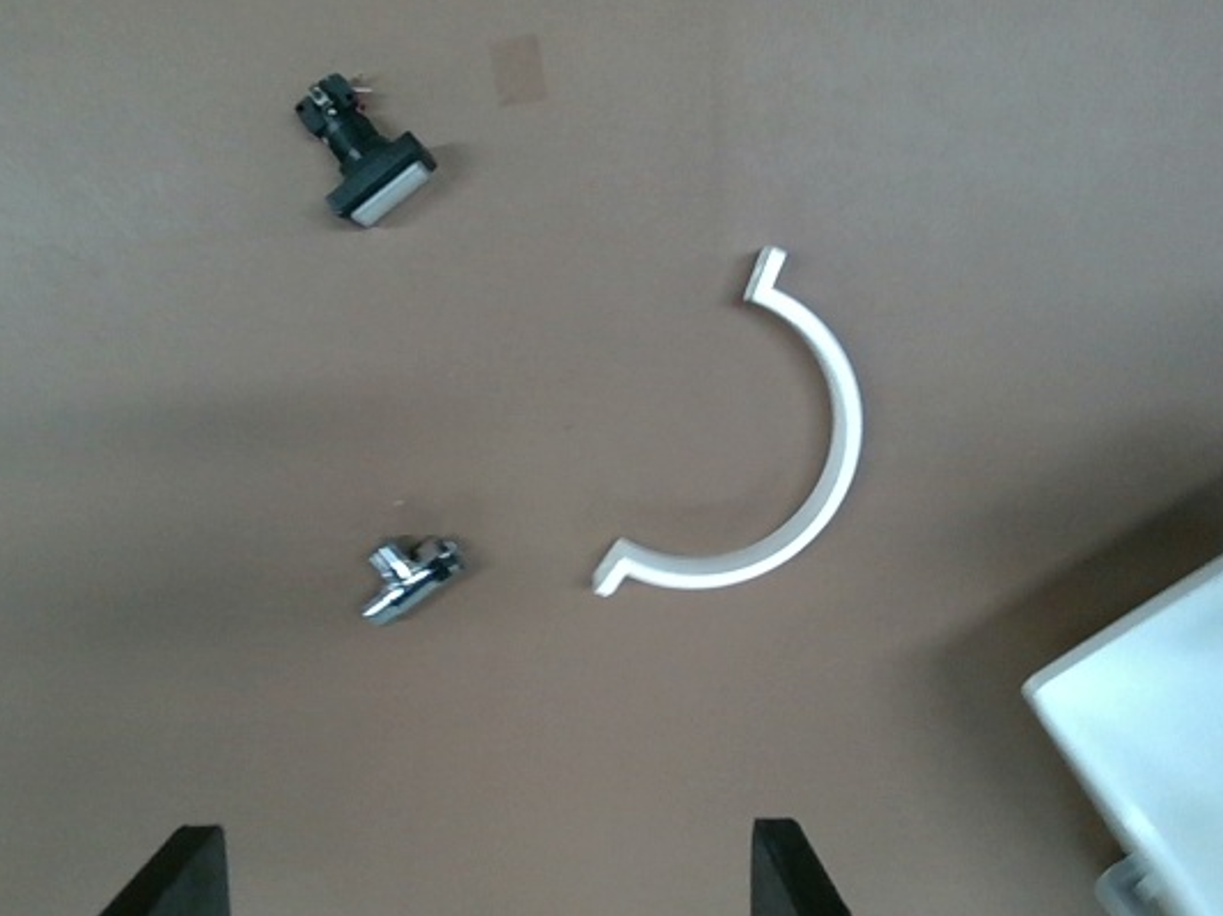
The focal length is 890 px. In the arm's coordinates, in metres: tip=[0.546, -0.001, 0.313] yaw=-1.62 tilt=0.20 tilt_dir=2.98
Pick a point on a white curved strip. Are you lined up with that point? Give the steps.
White curved strip: at (627, 563)
Where the gripper would land: (544, 452)
Gap right in the picture ≈ 0.044 m
Gap up in the picture ≈ -0.058 m
Picture right, in the arm's axes = (cos(yaw), sin(yaw)) = (cos(-1.62), sin(-1.62)) = (-0.049, -0.999)
Picture up, in the arm's axes = (-sin(yaw), cos(yaw)) = (0.999, -0.049)
Move = gap right × picture right + gap up × picture up = 0.044 × (-0.049, -0.999) + (-0.058) × (0.999, -0.049) = (-0.060, -0.041) m
New position = tip + move = (0.546, -0.001) + (-0.060, -0.041) = (0.486, -0.042) m
Length of the move = √((-0.060)² + (-0.041)²) = 0.073 m
Lined up (within 0.02 m)? 0.073 ≥ 0.02, so no
